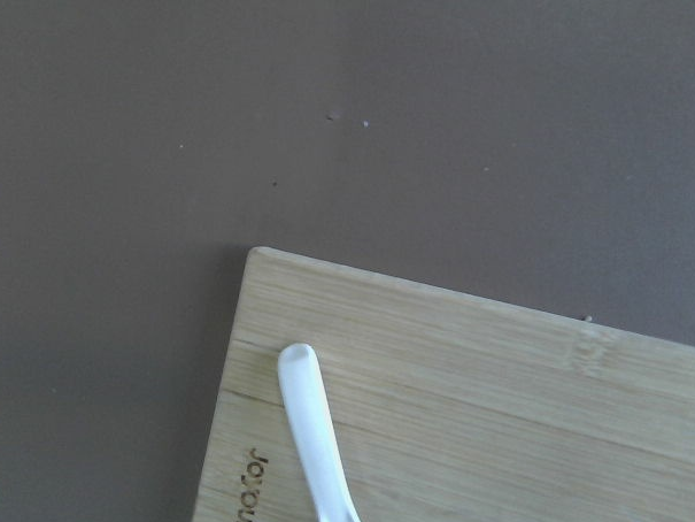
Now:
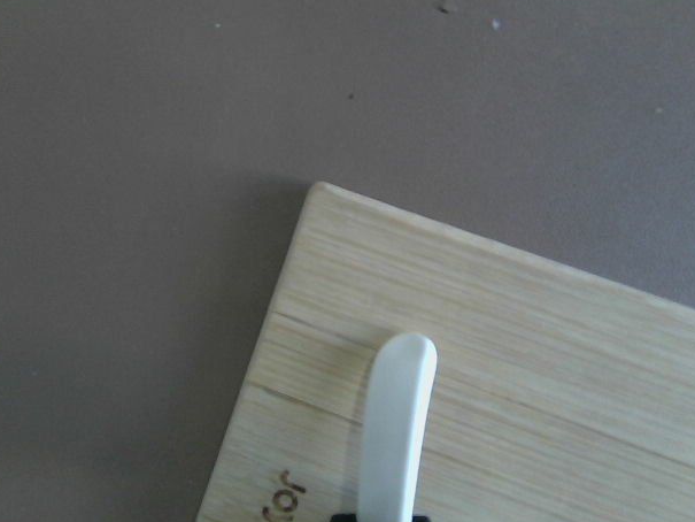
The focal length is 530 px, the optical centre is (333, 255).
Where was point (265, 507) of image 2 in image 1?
[243, 475]
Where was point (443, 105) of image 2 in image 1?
[338, 183]
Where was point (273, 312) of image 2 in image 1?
[233, 339]
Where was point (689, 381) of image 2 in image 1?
[519, 359]
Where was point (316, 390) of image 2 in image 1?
[267, 390]
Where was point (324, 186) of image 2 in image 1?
[257, 250]
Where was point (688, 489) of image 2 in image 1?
[529, 436]
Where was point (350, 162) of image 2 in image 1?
[280, 230]
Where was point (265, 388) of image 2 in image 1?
[233, 391]
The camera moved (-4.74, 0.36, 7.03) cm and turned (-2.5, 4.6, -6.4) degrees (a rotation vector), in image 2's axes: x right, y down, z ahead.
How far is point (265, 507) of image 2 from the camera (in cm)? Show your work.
Same point in image 1: (243, 475)
Lens distortion: small
Corrected for the turn = (243, 475) rotated by (2.5, -4.6, 6.4) degrees = (178, 439)
Shift in x = 178 - 265 = -87 px
Pixels from centre = 178 - 333 = -155 px
Depth = (focal length · move right - pixels from centre · move ahead) / shift = (530 · (-4.74) - (-155) · 7.03) / (-87) = (-2512.2 - (-1089.65)) / (-87) = -1422.55 / (-87) = 16.4 cm
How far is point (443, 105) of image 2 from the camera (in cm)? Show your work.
Same point in image 1: (338, 183)
Lens distortion: small
Corrected for the turn = (338, 183) rotated by (2.5, -4.6, 6.4) degrees = (305, 158)
Shift in x = 305 - 443 = -138 px
Pixels from centre = 305 - 333 = -28 px
Depth = (focal length · move right - pixels from centre · move ahead) / shift = (530 · (-4.74) - (-28) · 7.03) / (-138) = (-2512.2 - (-196.84)) / (-138) = -2315.36 / (-138) = 16.8 cm
